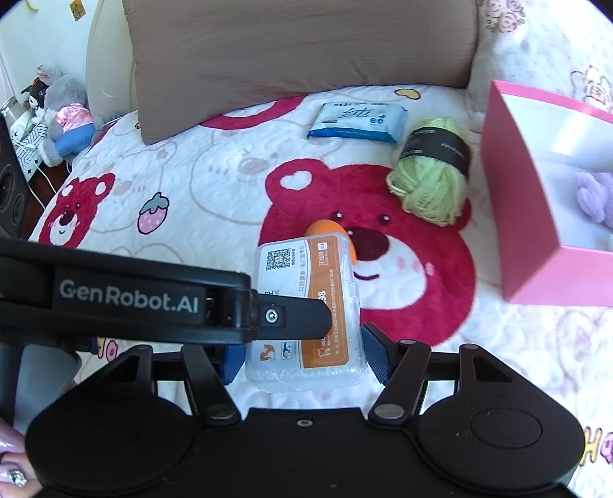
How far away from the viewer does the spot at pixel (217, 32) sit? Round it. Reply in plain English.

The camera sees the spot at pixel (217, 32) at a depth of 32 centimetres.

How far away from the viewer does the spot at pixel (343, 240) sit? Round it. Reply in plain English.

The camera sees the spot at pixel (343, 240) at a depth of 15 centimetres.

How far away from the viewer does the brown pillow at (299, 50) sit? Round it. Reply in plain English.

The camera sees the brown pillow at (299, 50) at a depth of 33 centimetres.

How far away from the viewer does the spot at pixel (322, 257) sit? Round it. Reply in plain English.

The camera sees the spot at pixel (322, 257) at a depth of 14 centimetres.

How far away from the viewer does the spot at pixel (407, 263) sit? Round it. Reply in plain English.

The camera sees the spot at pixel (407, 263) at a depth of 26 centimetres.

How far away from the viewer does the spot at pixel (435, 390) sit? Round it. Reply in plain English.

The camera sees the spot at pixel (435, 390) at a depth of 18 centimetres.

